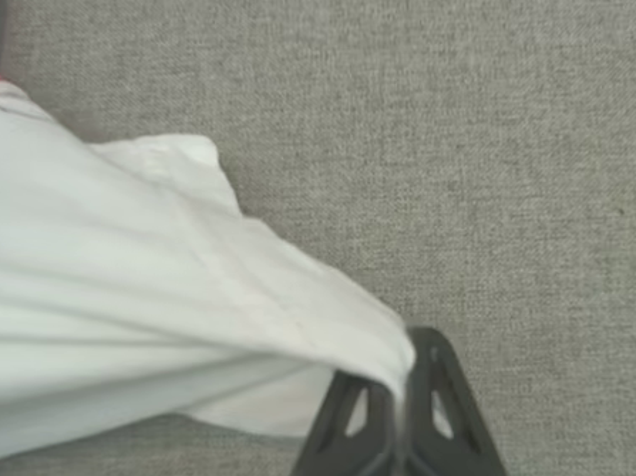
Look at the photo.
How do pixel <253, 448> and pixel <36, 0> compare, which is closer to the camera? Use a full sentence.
Of the two, pixel <253, 448> and pixel <36, 0>, the one nearest the camera is pixel <253, 448>.

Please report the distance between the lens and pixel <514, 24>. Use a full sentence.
Looking through the camera, pixel <514, 24> is about 7.2 in away.

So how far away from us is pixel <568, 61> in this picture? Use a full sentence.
The camera's distance to pixel <568, 61> comes out to 7.0 in.

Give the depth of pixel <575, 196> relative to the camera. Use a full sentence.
The photo places pixel <575, 196> at a depth of 6.6 in.

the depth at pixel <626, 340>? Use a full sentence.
The depth of pixel <626, 340> is 6.1 in.

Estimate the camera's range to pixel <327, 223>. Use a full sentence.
From the viewpoint of this photo, pixel <327, 223> is 6.8 in away.

